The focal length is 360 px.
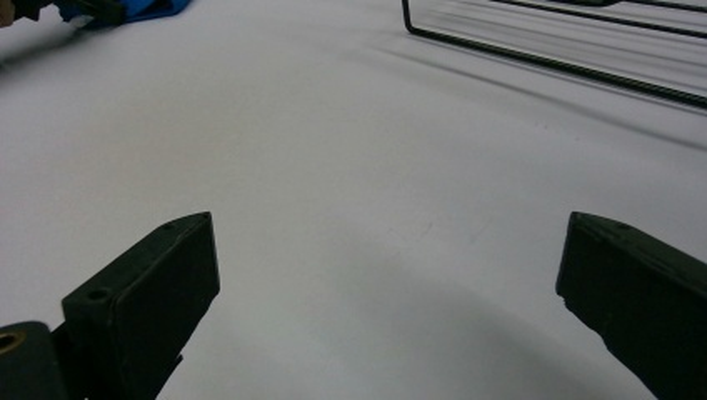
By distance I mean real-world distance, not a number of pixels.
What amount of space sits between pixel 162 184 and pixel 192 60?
0.14 meters

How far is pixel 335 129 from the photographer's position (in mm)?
212

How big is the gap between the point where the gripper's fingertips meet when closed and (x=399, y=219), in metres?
0.05

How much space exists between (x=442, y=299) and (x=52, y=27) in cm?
54.5

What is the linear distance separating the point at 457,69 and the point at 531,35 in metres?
0.05

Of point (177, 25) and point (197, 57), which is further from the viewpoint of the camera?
point (177, 25)

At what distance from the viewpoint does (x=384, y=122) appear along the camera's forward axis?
0.21 metres

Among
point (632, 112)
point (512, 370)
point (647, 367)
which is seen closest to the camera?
point (647, 367)

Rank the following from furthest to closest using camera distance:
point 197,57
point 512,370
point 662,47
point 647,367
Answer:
1. point 197,57
2. point 662,47
3. point 512,370
4. point 647,367

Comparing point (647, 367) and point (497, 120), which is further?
point (497, 120)

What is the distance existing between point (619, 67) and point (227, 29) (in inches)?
11.90

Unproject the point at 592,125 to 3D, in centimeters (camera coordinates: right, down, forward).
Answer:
(11.6, -3.6, 17.5)

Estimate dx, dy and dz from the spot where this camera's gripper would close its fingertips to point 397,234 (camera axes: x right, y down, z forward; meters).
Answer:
(0.011, 0.009, 0.048)

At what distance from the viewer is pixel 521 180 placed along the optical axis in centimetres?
16.4

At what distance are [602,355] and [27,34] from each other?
24.41 inches

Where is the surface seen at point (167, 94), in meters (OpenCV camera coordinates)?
(-0.143, -0.081, 0.278)

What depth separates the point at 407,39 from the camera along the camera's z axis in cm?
25.5

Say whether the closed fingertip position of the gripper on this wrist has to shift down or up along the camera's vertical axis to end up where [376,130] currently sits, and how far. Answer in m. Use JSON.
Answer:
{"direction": "up", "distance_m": 0.045}

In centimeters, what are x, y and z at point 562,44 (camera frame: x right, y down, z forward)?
(12.6, -9.4, 21.7)

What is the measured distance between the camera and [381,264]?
153mm

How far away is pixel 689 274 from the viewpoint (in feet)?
0.20

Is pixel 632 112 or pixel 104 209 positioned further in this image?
pixel 104 209

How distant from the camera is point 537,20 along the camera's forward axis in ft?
0.78

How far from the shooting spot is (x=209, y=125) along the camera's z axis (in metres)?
0.24

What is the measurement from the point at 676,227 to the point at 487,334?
84mm

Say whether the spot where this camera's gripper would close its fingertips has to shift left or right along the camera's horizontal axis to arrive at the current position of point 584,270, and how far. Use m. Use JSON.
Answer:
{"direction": "right", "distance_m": 0.043}

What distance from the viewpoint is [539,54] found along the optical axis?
0.21 m
